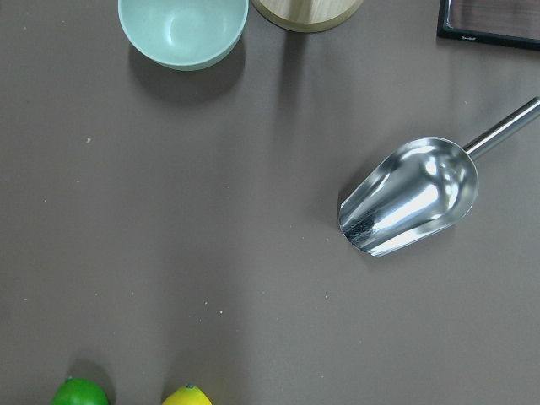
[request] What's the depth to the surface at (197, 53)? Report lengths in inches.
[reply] 17.4
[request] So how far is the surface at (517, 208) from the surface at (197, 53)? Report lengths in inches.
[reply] 15.9
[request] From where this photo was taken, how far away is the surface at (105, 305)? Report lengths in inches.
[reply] 17.2
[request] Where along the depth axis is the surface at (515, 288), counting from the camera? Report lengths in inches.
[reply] 17.2
